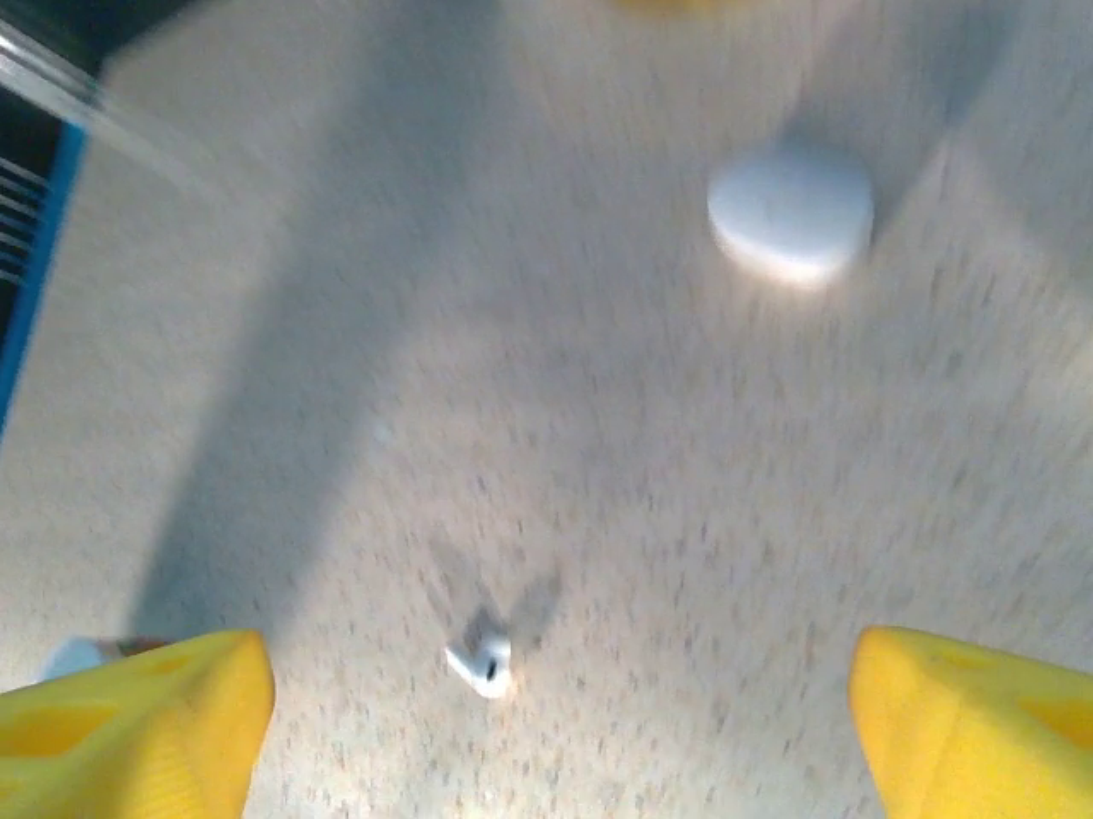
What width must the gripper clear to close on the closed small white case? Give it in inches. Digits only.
2.3
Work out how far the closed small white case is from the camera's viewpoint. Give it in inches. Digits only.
9.1
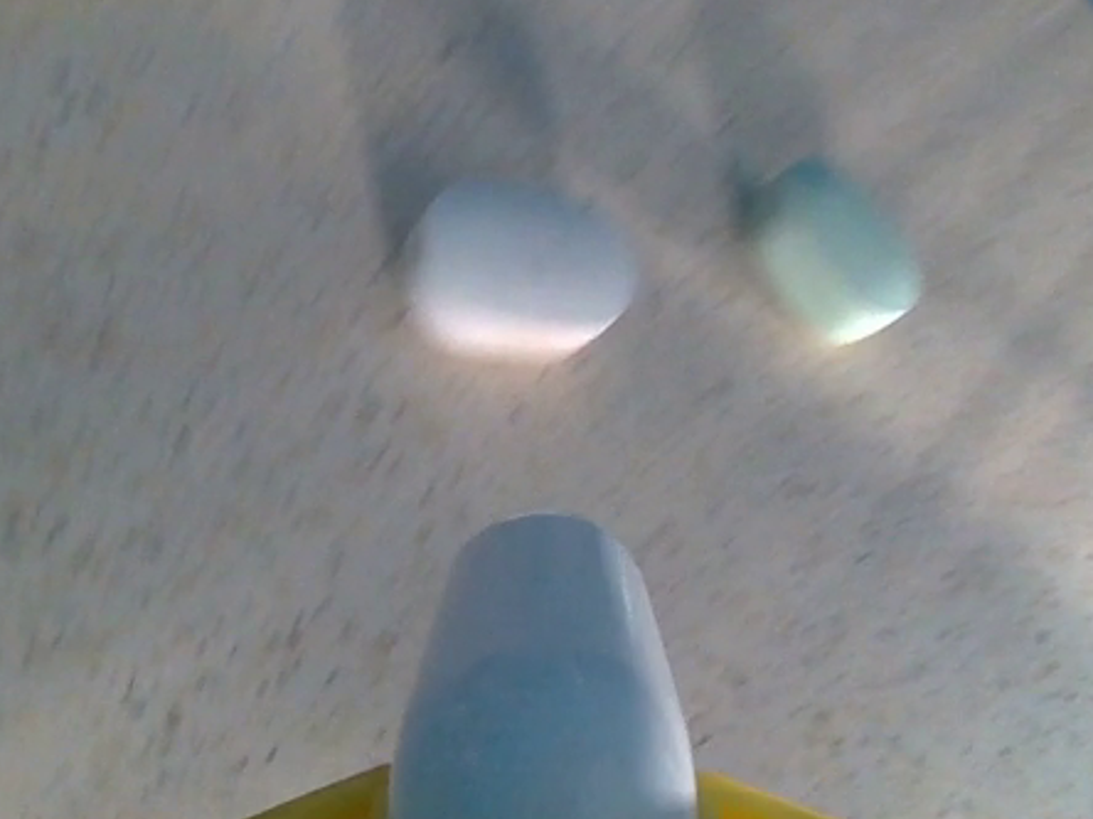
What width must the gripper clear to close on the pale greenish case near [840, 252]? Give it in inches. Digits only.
2.3
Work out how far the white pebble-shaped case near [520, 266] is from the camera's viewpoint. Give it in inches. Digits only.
9.2
